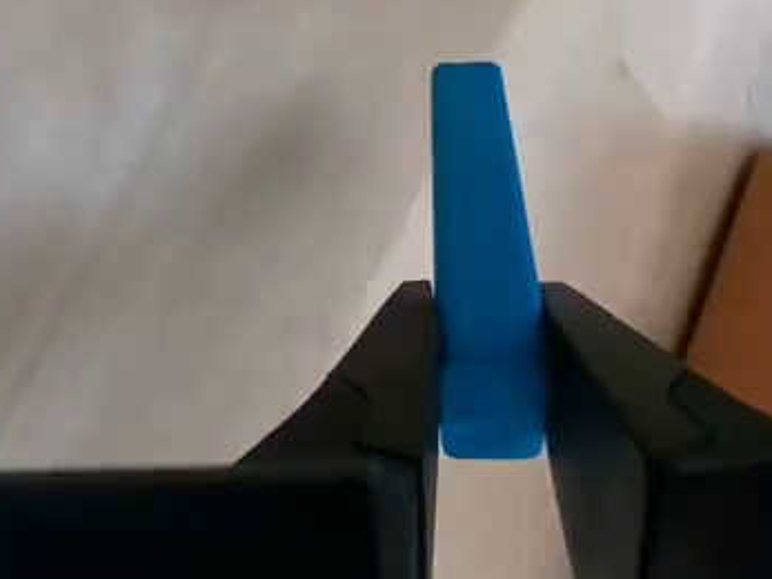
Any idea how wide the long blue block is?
about 1.4 centimetres

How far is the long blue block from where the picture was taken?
about 10.4 centimetres

